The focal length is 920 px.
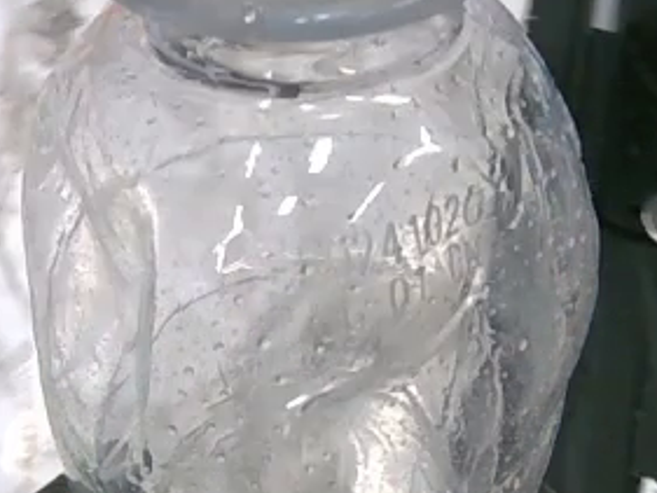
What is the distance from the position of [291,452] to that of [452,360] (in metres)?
0.015

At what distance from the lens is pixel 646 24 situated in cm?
45.0

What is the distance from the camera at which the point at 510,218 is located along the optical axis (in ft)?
0.253

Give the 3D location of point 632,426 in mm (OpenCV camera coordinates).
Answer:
(131, 78, 386)

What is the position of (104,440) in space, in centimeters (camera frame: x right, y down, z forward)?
(-1.9, 1.6, 7.5)

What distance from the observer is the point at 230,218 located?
0.226ft

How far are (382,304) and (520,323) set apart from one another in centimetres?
1.5

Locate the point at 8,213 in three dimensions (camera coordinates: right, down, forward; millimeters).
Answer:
(-126, -12, 365)

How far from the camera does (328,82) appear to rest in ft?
0.225

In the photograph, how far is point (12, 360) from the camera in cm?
34.1

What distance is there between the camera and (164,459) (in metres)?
0.073

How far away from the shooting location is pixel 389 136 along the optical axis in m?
0.070

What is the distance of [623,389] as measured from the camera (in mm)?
392

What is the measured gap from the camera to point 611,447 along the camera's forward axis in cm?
38.1

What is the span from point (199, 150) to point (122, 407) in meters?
0.022

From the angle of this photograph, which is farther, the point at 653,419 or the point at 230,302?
the point at 653,419

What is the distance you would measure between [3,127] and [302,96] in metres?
0.338

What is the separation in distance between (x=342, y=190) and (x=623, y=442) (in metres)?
0.349
